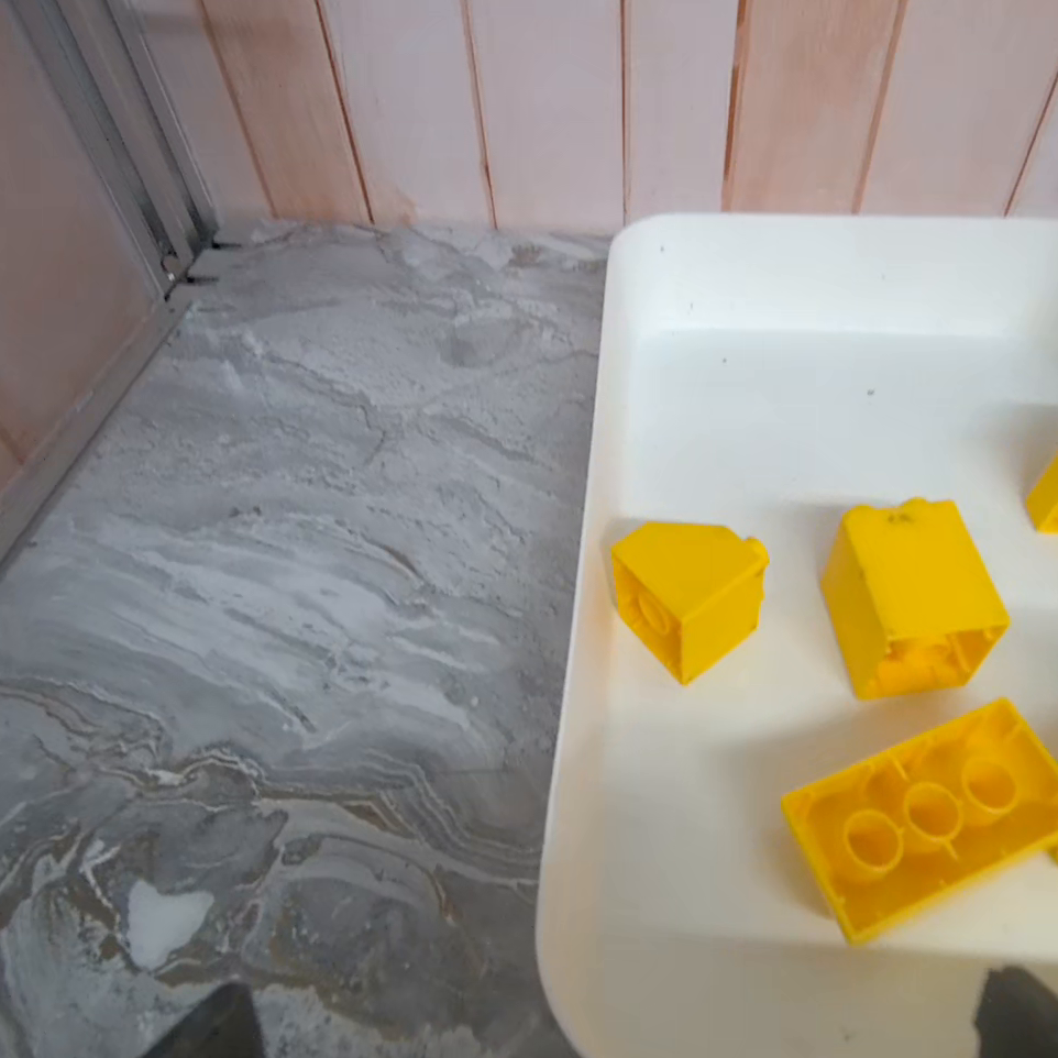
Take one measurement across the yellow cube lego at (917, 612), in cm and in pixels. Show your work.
Physical span ≈ 4.9 cm
Endpoints: (888, 509), (939, 688)
Span in pixels = √((939 - 888)² + (688 - 509)²) = 186 px
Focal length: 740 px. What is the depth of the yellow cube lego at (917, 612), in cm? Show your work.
Depth = focal length · physical span / span in pixels = 740 · 4.9 / 186 = 19.5 cm
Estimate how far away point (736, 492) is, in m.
0.256
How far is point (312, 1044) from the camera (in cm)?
16.6
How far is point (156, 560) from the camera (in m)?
0.246
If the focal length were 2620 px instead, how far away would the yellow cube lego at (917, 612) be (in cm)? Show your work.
Depth = focal length · physical span / span in pixels = 2620 · 4.9 / 186 = 69.0 cm
